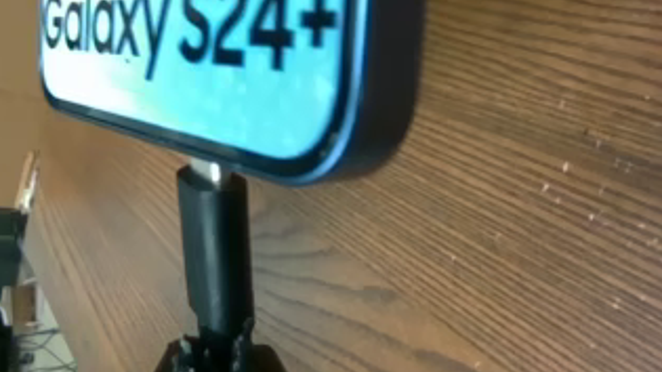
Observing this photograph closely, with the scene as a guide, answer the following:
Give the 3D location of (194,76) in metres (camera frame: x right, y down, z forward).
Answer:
(-0.014, -0.011, 0.067)

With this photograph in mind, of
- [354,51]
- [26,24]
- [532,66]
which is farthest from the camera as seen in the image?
[26,24]

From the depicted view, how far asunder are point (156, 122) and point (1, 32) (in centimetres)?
85.5

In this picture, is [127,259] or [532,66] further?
[127,259]

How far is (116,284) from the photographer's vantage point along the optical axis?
595 mm

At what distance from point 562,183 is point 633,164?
1.04 inches

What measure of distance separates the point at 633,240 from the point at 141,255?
1.349ft

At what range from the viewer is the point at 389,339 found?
318 mm

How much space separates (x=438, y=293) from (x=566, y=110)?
0.092 m

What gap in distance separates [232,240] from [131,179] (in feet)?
1.708

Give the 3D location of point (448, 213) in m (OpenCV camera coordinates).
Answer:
(0.048, 0.011, 0.296)

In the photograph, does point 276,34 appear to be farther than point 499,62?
No

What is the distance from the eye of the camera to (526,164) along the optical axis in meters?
0.267

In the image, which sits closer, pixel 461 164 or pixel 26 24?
pixel 461 164

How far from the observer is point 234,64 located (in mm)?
63

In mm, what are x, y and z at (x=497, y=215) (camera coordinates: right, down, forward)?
(63, 11, 276)

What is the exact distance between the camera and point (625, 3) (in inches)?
9.43

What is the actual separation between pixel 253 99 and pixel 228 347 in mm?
40

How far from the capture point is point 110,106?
0.267ft

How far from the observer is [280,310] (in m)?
0.389

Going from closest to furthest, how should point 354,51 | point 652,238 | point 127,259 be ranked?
point 354,51
point 652,238
point 127,259

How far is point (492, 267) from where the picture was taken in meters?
0.277

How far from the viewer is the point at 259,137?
2.40 inches
